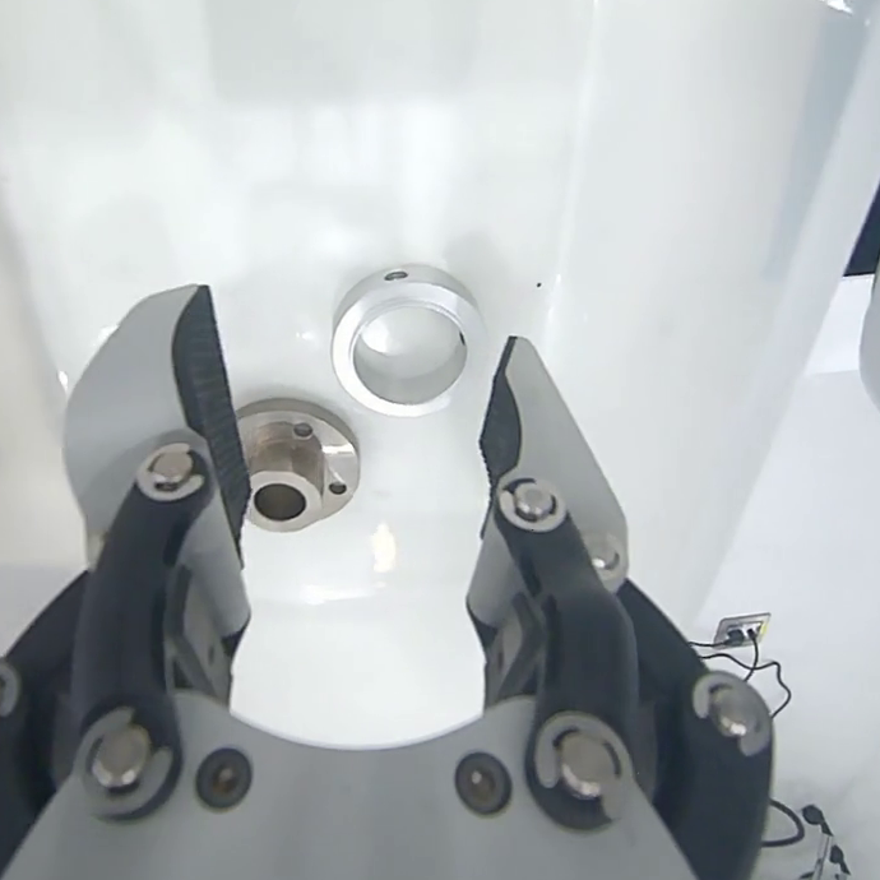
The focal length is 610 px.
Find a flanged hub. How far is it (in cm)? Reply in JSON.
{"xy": [292, 475], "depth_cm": 20.7}
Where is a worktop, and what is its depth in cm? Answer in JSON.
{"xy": [374, 116], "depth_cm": 17.1}
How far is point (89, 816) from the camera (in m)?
0.055
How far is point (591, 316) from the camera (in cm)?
20.1
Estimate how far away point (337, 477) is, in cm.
22.2
